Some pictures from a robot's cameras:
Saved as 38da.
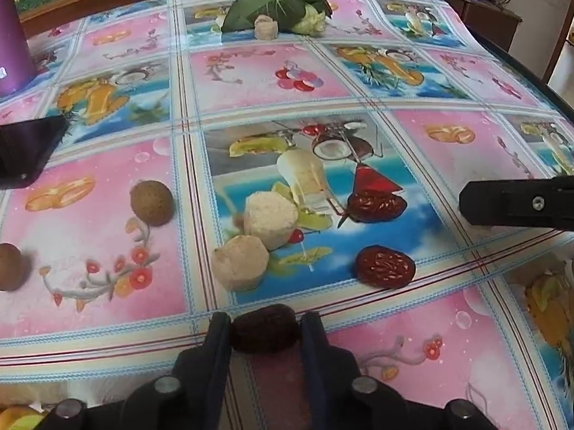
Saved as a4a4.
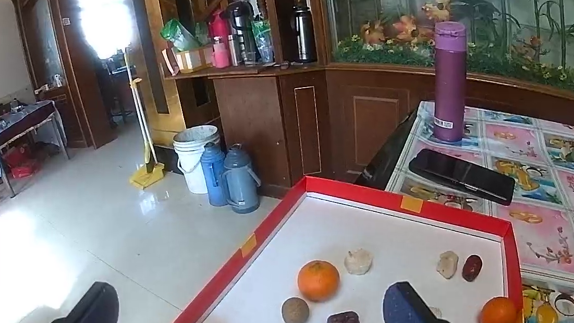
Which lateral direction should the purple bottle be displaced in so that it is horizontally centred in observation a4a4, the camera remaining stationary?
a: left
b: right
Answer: a: left
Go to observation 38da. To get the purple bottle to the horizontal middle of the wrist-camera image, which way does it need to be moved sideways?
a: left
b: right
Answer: b: right
